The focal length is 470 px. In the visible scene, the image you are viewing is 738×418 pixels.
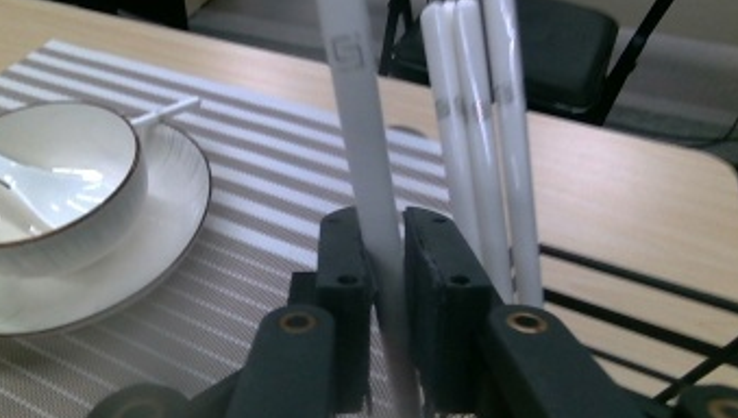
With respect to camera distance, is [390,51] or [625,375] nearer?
[625,375]

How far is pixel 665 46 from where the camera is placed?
1.556 m

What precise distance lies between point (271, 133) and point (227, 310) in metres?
0.163

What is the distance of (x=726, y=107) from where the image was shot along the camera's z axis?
1.514 meters

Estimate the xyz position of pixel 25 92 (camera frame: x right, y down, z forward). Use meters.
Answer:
(-0.315, -0.107, 0.413)

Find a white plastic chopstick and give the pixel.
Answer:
(360, 120)

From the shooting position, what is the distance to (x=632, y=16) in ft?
4.520

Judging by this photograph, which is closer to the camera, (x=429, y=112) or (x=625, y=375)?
(x=625, y=375)

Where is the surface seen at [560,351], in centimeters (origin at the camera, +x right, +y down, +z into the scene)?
(2.5, 1.9, 6.3)

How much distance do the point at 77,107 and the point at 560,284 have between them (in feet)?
1.062

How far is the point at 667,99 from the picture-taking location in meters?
1.553

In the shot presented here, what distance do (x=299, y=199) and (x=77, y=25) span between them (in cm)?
36.3

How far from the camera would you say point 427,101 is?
0.424 meters

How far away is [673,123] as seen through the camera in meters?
1.506

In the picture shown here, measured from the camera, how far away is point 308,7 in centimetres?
189.4

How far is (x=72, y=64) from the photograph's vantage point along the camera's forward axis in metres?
0.444

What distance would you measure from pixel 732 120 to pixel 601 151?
1464mm

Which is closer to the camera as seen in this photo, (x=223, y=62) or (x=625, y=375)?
(x=625, y=375)
